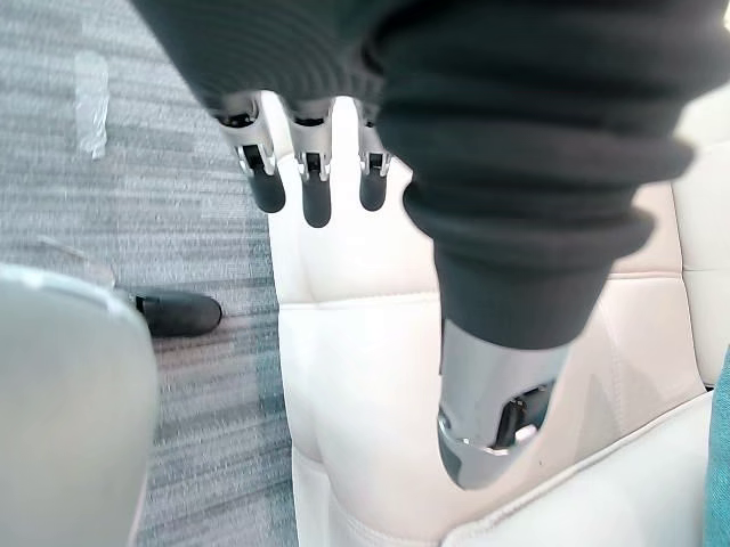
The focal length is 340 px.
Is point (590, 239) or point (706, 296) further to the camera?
point (706, 296)

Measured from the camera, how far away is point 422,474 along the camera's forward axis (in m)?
0.27

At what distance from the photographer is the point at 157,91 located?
1.863 ft

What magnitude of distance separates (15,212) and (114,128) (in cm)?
18.3

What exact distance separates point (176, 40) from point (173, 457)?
61.7cm

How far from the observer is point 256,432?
57.9 centimetres

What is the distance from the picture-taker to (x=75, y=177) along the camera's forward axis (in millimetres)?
513

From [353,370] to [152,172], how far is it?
488mm

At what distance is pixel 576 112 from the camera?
0.04 m

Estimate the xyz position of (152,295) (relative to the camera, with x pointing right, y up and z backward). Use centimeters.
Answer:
(-33.3, -1.9, -51.9)

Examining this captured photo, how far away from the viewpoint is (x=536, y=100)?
4.3 cm

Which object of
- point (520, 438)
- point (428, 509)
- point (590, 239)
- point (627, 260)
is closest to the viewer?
point (590, 239)

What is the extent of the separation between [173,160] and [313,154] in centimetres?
53.3

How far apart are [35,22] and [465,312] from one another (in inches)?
31.08

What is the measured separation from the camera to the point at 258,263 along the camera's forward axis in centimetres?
60.6

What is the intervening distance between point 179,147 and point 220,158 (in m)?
0.06

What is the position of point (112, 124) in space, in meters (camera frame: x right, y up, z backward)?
(-0.408, 0.247, -0.538)

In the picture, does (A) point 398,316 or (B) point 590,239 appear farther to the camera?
(A) point 398,316

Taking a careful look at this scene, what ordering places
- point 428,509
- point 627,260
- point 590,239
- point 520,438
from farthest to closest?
point 627,260 > point 428,509 > point 520,438 > point 590,239

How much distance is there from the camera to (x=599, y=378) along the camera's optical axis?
1.249 feet

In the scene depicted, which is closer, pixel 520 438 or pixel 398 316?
pixel 520 438

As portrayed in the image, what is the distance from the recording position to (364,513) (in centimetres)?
29.7

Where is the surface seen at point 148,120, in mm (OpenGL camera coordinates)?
(-364, 263, -558)
